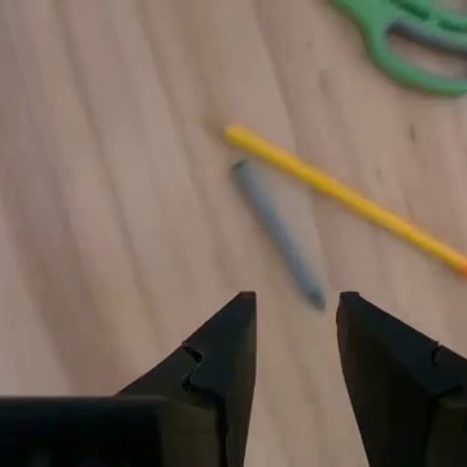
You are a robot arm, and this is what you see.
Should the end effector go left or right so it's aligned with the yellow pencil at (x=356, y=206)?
The yellow pencil at (x=356, y=206)? right.
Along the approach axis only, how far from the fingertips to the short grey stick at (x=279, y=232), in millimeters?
Estimated 107 mm.
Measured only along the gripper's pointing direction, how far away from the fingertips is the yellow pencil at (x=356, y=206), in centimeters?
11.8 cm in the pointing direction.
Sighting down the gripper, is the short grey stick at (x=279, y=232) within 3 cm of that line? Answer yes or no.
Yes
